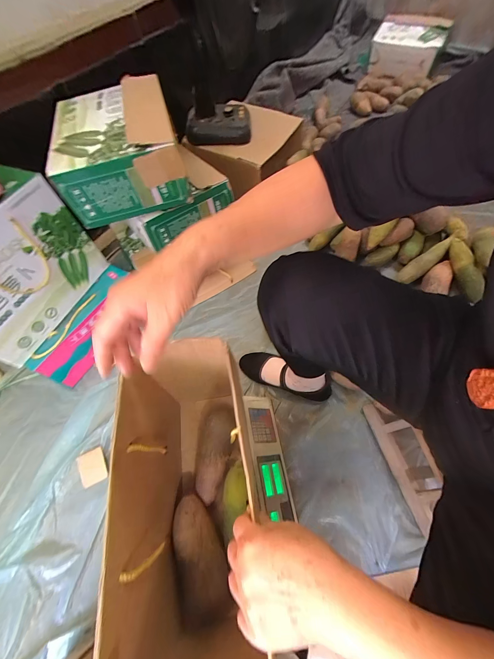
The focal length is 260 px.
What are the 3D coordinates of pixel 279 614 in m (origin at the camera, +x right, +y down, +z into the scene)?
(0.025, 0.220, 0.201)

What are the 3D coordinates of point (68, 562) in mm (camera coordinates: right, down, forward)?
(-371, 484, 541)

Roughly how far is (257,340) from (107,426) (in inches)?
17.85

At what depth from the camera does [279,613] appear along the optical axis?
0.661 ft

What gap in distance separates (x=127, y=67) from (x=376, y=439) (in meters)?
1.228

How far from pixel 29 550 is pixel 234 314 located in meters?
0.721

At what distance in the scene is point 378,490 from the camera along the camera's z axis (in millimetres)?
561

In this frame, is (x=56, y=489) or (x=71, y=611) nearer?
(x=71, y=611)

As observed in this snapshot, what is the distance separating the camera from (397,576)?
0.504 m

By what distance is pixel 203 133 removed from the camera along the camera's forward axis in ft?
3.208

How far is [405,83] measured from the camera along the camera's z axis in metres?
1.446

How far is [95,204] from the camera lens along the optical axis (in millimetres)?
595

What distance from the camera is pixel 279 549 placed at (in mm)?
220

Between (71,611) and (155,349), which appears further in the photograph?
(71,611)

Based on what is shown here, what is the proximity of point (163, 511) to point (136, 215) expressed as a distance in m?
0.631

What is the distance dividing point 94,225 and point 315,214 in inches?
23.22

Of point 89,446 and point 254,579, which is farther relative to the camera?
point 89,446

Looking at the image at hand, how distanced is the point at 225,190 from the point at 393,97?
1380 mm

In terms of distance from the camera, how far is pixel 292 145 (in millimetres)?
1037

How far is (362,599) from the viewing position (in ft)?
0.623

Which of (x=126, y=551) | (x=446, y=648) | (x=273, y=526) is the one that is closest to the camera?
(x=446, y=648)

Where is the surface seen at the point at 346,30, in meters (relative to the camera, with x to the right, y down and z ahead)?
(0.639, -1.916, 1.668)

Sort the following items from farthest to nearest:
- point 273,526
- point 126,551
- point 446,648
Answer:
point 126,551 > point 273,526 > point 446,648
